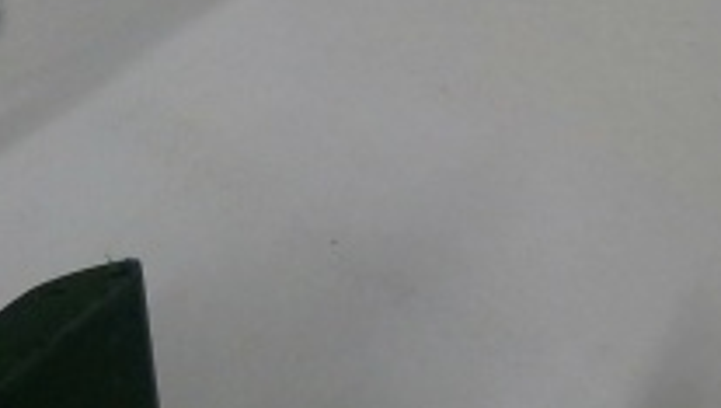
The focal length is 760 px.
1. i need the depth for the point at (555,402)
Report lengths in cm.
13.1 centimeters
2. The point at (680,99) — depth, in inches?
7.3 inches
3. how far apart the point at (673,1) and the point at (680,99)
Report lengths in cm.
4.2 centimeters
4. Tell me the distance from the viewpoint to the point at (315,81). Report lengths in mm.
180 millimeters
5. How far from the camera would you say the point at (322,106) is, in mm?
175 millimeters
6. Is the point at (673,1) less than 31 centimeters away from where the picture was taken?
yep
